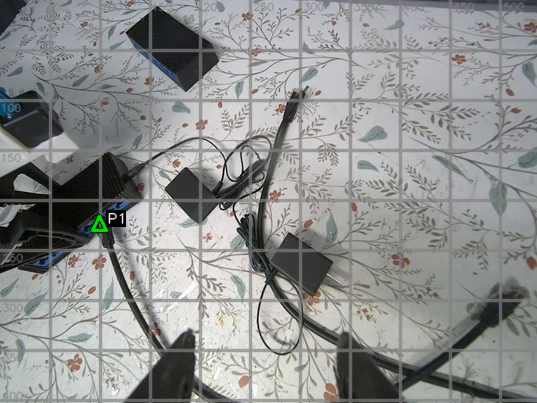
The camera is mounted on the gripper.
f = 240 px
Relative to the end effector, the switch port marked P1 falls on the left.
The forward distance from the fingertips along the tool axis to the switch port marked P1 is 18.0 cm.
